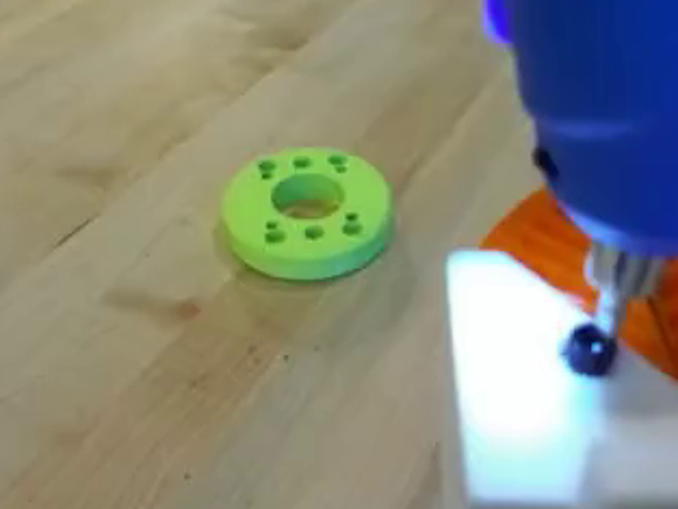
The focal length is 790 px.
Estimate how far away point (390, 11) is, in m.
0.631
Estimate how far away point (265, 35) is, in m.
0.592
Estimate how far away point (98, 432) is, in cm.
32.3
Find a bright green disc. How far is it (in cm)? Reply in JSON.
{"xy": [304, 206], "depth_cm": 43.4}
